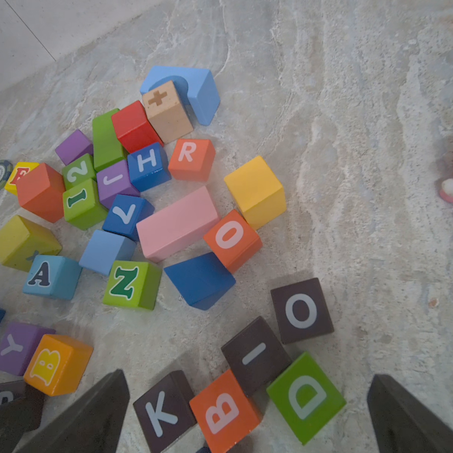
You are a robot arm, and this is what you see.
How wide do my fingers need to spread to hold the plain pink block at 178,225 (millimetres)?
32 mm
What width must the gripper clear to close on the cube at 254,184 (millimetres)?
30 mm
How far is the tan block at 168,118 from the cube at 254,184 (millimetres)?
109 mm
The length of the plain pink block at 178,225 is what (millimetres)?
60 mm
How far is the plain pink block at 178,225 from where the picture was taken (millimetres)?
187 mm
